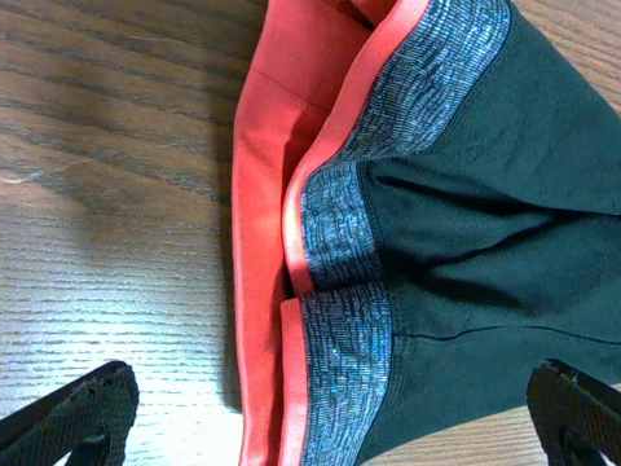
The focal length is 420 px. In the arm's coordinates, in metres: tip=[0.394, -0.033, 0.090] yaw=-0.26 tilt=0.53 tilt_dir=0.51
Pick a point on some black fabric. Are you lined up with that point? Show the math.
Black fabric: at (562, 245)
Spot straight below the gripper: (258, 303)
Offset right in the image ≈ 0.175 m
Offset up in the image ≈ 0.015 m
Image right, in the arm's axes = (cos(yaw), sin(yaw)) = (cos(-0.26), sin(-0.26)) = (0.966, -0.257)
Image up, in the arm's axes = (-sin(yaw), cos(yaw)) = (0.257, 0.966)
Move = offset right × image right + offset up × image up = 0.175 × (0.966, -0.257) + 0.015 × (0.257, 0.966) = (0.173, -0.030) m
New position = tip + move = (0.394, -0.033) + (0.173, -0.030) = (0.567, -0.063) m
Length of the move = √(0.173² + (-0.030)²) = 0.176 m
Lined up (within 0.02 m)? 0.176 ≥ 0.02, so no
